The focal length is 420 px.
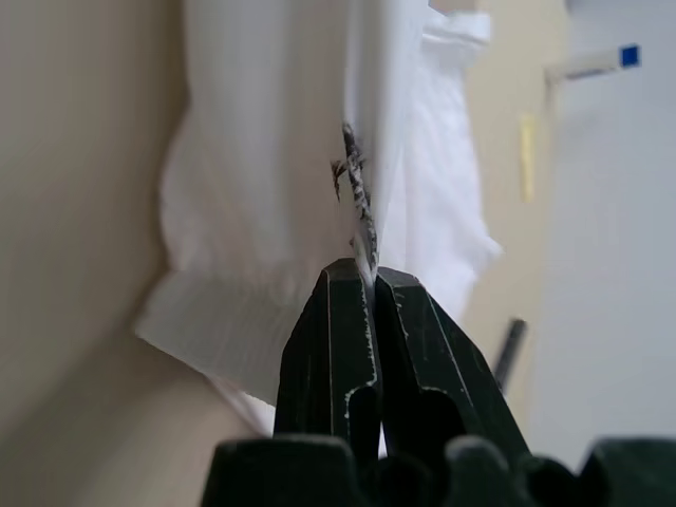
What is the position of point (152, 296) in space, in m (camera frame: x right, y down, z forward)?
(-0.052, 0.013, 0.119)

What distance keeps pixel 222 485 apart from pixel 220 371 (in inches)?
2.80

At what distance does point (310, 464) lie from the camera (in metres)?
0.046

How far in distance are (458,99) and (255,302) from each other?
0.808ft

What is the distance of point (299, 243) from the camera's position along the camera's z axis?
0.108m

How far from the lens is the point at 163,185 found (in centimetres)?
12.0

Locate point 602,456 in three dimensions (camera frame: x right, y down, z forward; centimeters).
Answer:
(2.9, 2.2, 4.4)

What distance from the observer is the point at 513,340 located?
1.707 ft

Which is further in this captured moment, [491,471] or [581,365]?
[581,365]

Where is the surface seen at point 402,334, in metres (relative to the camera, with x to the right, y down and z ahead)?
(0.011, 0.013, 0.065)

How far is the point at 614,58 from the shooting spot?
615 millimetres

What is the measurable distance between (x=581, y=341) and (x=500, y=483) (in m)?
0.667

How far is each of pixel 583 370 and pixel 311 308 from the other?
2.172ft

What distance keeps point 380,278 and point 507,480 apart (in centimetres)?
3.7

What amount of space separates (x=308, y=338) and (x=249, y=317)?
5.4 cm

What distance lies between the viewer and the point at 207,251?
0.120m

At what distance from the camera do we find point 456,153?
0.299 m

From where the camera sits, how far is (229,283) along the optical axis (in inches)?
4.67

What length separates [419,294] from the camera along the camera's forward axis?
0.236 ft

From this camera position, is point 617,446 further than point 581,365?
No
